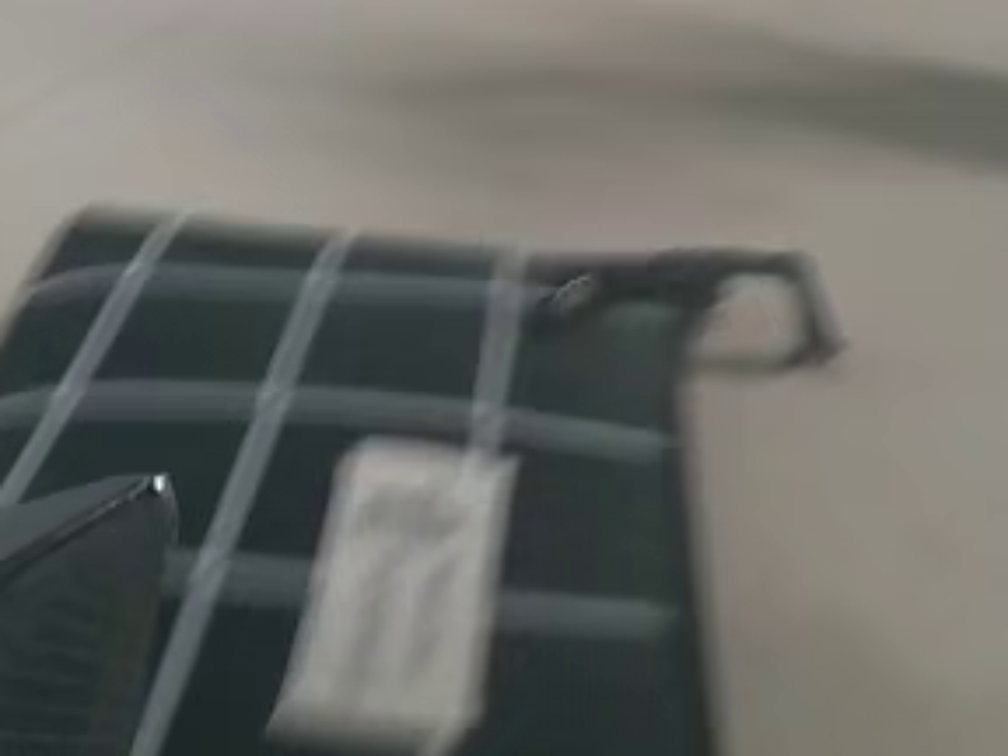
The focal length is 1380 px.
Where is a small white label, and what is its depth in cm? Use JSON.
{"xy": [390, 649], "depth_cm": 19.8}
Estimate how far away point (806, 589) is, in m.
0.213
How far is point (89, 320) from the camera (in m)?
0.261
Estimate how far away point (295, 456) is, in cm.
22.9
